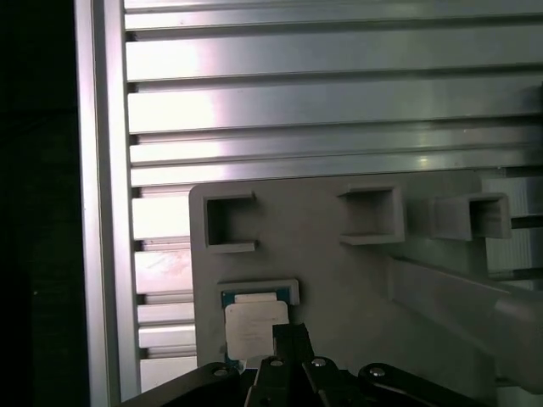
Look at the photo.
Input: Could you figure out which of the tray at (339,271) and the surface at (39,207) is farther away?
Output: The surface at (39,207)
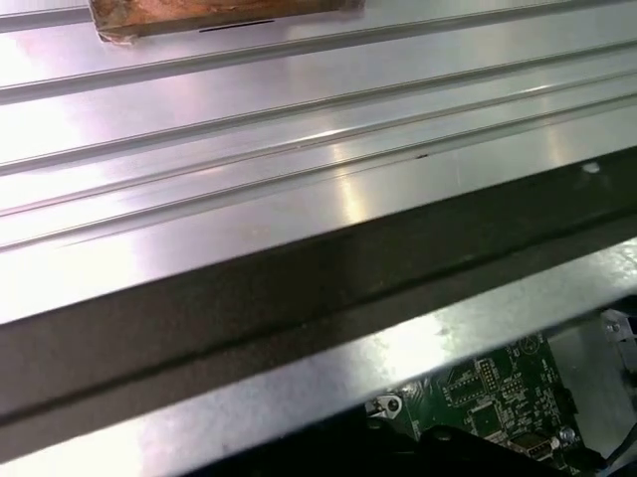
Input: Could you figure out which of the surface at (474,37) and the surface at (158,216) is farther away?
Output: The surface at (474,37)
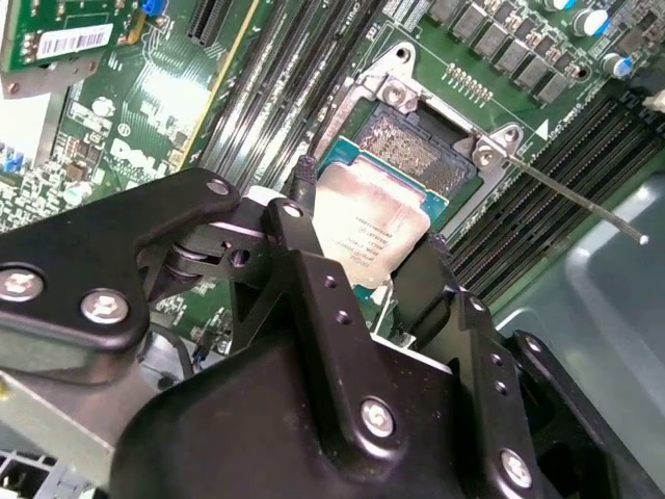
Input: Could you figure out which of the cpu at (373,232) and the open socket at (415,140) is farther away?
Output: The open socket
